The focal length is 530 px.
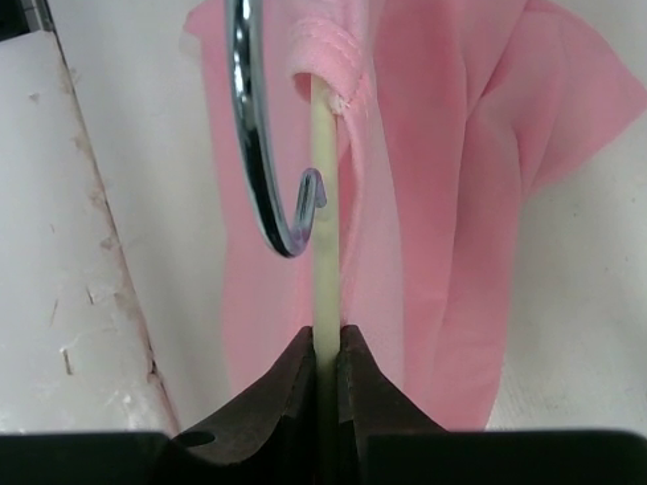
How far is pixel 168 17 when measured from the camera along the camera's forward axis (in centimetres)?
40.0

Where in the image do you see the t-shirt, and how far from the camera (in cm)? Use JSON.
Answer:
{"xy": [454, 147], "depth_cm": 36.1}

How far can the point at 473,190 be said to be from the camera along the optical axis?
36.3 cm

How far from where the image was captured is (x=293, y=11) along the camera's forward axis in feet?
0.431

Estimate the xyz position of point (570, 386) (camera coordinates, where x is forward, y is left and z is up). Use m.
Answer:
(0.360, -0.178, -0.103)

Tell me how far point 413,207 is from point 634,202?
172 millimetres

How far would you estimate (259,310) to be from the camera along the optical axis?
14.41 inches

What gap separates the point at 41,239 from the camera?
1.225 ft

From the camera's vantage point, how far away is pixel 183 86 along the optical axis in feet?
1.287

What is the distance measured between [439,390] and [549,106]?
0.217 m

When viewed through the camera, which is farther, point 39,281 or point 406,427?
point 39,281

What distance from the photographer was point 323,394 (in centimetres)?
10.3

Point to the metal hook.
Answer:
(246, 107)

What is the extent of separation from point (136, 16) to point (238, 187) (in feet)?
0.495

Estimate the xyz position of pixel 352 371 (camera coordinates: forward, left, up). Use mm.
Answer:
(107, -6, -27)

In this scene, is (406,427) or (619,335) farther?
(619,335)

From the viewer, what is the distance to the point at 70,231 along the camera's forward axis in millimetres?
374

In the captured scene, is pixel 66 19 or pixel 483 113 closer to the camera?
pixel 483 113

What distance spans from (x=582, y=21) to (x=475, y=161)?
0.149 m

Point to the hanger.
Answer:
[319, 200]
